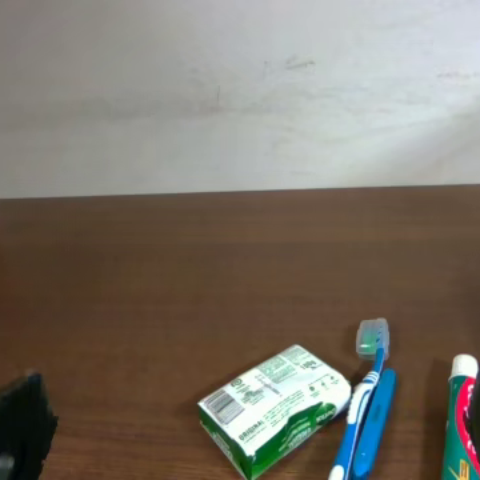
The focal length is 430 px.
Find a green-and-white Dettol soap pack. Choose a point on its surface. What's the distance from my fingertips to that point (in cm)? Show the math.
Where the fingertips would meet: pixel (260, 394), depth ≈ 9.5 cm
Green-and-white Dettol soap pack: pixel (270, 408), depth ≈ 25.7 cm
Forward = object depth - fingertip depth = 25.7 - 9.5 = 16.2 cm
Right of the fingertips ≈ 0.4 cm
Down from the fingertips ≈ 6.6 cm
Distance = √(forward² + right² + down²) = √(16.2² + 0.4² + 6.6²) = 17.5 cm
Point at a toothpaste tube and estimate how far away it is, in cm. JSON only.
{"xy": [463, 452], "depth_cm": 24.0}
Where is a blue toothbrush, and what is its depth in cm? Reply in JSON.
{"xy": [374, 334], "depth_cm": 33.3}
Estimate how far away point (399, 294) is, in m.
0.40
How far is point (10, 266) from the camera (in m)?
0.51
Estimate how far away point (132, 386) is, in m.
0.33
